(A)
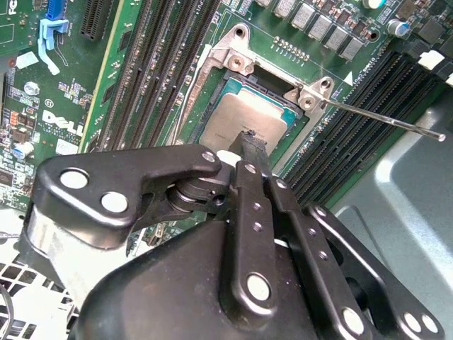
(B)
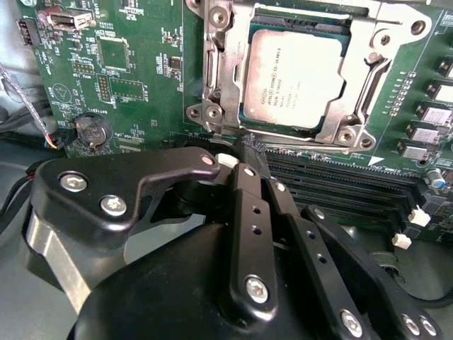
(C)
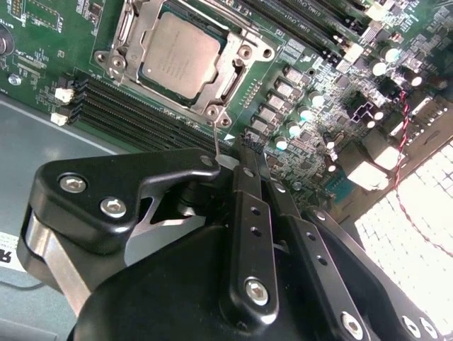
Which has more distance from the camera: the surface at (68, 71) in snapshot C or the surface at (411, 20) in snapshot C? surface at (68, 71) in snapshot C
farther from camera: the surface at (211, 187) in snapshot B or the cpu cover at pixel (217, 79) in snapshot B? cpu cover at pixel (217, 79) in snapshot B
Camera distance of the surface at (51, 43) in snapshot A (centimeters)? 13.8
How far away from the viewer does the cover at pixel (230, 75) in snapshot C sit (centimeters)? 18.1
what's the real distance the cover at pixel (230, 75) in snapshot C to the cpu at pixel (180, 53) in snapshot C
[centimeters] 3.4
